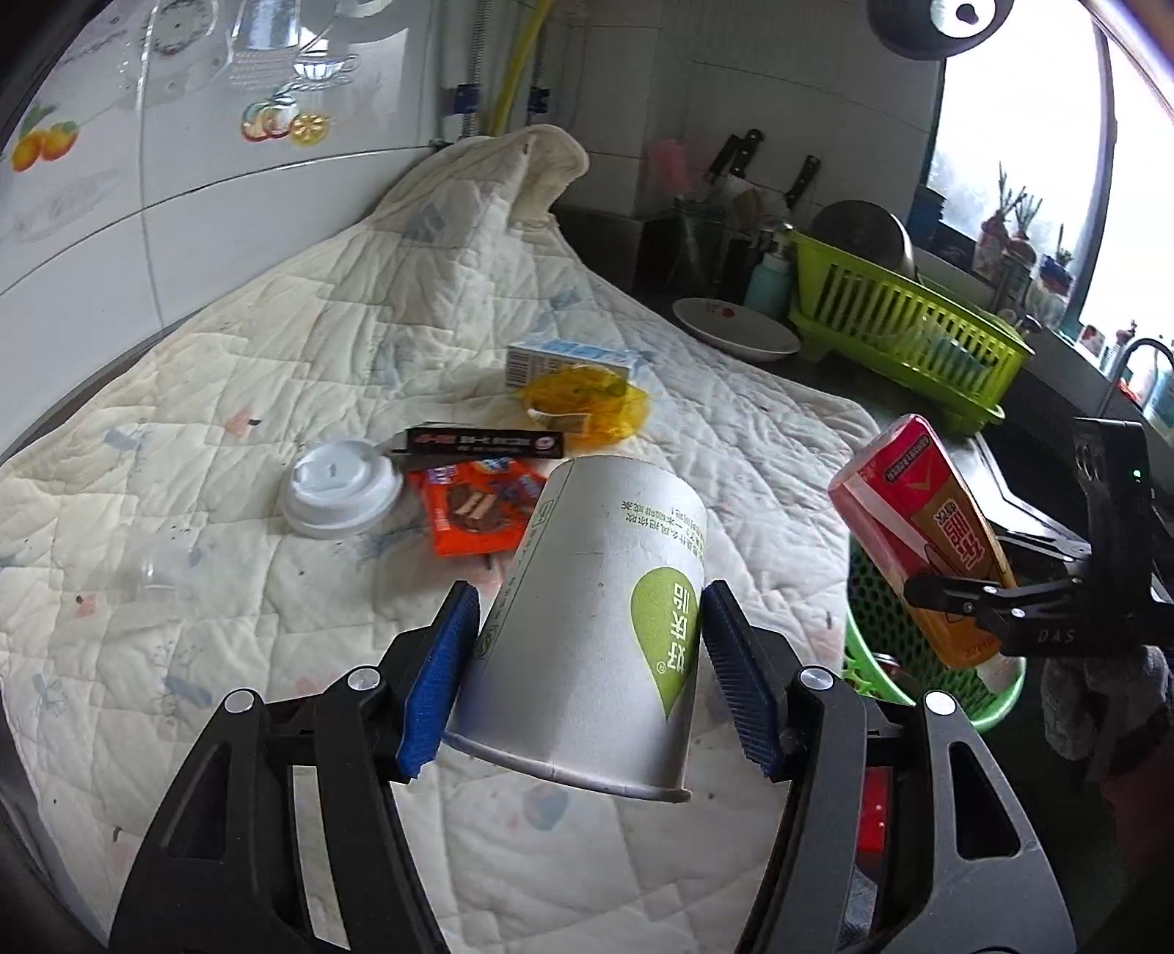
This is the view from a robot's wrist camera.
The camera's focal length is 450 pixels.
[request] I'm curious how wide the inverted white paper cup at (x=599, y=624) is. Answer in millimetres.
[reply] Around 49 millimetres.
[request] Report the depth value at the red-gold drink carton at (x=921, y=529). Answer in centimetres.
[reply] Around 17.8 centimetres.
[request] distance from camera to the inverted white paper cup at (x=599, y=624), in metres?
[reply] Around 0.091 metres.
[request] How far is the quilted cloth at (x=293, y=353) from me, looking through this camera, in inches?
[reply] Around 13.3 inches.
